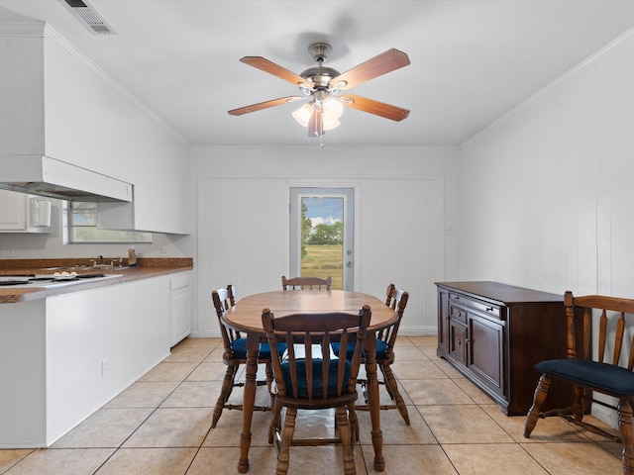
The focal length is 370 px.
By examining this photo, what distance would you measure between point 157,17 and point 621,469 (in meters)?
3.61

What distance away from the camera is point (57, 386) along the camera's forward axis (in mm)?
2334

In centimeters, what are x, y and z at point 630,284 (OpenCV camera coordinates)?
(198, 30, 236)

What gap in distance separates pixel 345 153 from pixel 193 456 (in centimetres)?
383

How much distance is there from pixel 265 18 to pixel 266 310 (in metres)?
1.67

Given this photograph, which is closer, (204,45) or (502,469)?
(502,469)

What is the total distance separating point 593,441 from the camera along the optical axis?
2314 mm

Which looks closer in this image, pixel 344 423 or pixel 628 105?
pixel 344 423

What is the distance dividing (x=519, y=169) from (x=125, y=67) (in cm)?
350

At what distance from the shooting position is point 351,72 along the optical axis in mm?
2119

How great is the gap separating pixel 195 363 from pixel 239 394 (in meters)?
0.96

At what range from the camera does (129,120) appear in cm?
332

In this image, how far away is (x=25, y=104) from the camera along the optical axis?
89.4 inches

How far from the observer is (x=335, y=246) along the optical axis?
5035 mm

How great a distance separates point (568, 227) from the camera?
2.91 m

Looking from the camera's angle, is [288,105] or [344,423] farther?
[288,105]

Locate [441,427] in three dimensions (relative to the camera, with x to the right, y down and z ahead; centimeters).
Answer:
(84, 128, 252)

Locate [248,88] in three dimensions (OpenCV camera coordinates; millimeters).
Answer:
(-573, -1242, 3117)

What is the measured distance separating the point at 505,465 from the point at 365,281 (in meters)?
2.99

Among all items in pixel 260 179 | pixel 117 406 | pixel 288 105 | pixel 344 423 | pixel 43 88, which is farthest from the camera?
pixel 260 179

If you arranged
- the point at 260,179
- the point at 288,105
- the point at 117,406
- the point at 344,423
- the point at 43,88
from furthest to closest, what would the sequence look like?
the point at 260,179 > the point at 288,105 > the point at 117,406 > the point at 43,88 > the point at 344,423

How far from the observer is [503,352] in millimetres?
2717

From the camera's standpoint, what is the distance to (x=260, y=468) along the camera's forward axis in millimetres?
2055
